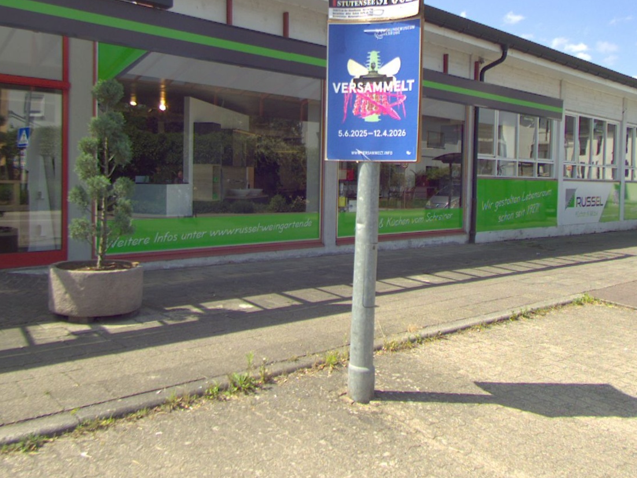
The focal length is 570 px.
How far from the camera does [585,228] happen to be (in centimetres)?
1742

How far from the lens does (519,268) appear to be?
369 inches

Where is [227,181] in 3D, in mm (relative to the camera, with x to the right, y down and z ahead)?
(-1761, -1066, 10966)

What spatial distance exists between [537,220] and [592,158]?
391 centimetres

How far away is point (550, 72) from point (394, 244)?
750 centimetres

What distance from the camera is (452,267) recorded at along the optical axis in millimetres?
9170

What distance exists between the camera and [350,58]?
12.1 feet

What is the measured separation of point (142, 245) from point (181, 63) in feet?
8.52

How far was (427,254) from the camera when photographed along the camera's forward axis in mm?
10748

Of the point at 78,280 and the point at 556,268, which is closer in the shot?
the point at 78,280

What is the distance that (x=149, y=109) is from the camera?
12.4 metres

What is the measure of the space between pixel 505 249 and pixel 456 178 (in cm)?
217

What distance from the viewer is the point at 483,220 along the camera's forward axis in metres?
13.8

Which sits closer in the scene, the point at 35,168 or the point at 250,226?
the point at 35,168

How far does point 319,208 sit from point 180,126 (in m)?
2.79

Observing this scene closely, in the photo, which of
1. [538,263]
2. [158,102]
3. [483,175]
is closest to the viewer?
[538,263]

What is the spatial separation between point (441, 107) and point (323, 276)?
6.11 meters

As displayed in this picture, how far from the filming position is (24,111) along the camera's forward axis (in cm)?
1075

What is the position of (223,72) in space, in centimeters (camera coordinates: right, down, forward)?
(-147, -249, 868)

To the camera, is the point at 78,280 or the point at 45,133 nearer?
the point at 78,280

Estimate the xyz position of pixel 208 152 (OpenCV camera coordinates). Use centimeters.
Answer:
(-183, -138, 938)

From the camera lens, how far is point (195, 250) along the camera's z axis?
863cm

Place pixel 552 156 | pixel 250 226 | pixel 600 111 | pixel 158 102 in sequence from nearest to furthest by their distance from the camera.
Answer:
1. pixel 250 226
2. pixel 158 102
3. pixel 552 156
4. pixel 600 111
